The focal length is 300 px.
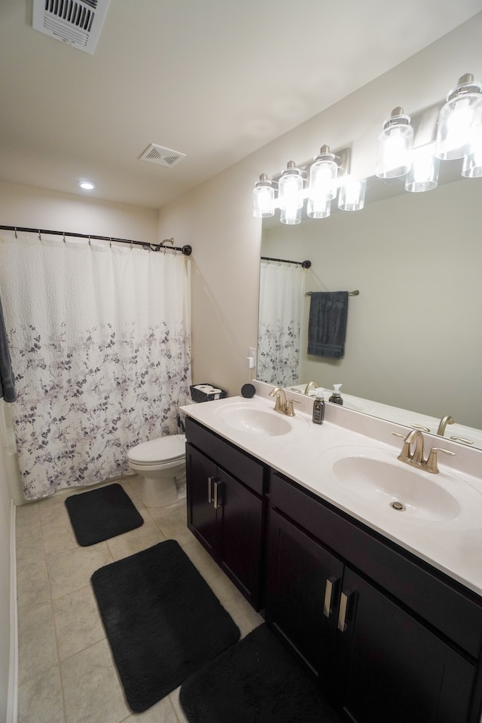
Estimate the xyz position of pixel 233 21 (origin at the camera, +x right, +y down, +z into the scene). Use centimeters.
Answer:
(-3, -119, 106)

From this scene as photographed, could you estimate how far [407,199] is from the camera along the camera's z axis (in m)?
1.24

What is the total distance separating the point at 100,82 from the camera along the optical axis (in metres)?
1.35

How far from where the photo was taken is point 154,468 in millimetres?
2117

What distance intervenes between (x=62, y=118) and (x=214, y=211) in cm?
102

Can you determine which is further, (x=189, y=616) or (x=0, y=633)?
(x=189, y=616)

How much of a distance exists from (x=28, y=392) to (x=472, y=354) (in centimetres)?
259

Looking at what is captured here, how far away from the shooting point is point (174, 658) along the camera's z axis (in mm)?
1284

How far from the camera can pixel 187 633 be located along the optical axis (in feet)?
4.53

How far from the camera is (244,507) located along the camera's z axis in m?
1.37

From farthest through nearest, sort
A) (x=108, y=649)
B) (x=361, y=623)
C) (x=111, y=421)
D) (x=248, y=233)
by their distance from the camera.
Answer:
(x=111, y=421)
(x=248, y=233)
(x=108, y=649)
(x=361, y=623)

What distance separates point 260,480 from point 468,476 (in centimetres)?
76

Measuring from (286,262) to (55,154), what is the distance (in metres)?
1.71

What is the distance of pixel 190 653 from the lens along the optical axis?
130 cm

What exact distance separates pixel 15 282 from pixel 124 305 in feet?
2.34

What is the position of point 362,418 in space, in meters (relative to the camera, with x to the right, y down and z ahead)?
(0.58, 0.27, 1.43)

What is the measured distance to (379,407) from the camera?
4.60ft

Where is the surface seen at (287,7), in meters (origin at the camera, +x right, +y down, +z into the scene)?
(0.15, -1.18, 1.00)

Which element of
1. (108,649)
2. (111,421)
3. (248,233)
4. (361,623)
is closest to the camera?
(361,623)

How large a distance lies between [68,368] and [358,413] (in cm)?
204

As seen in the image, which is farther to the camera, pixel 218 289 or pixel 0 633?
pixel 218 289

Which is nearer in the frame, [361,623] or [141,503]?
[361,623]

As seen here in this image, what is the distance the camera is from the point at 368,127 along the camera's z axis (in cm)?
133
